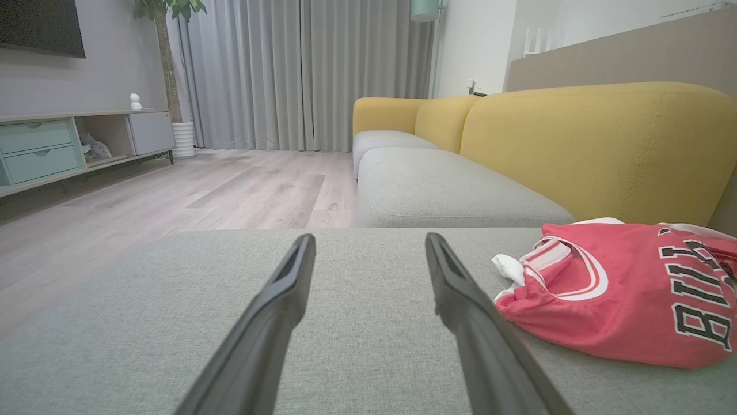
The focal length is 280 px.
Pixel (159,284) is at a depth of 0.3m.
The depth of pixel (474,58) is 2.2m.
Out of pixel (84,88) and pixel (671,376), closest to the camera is pixel (671,376).
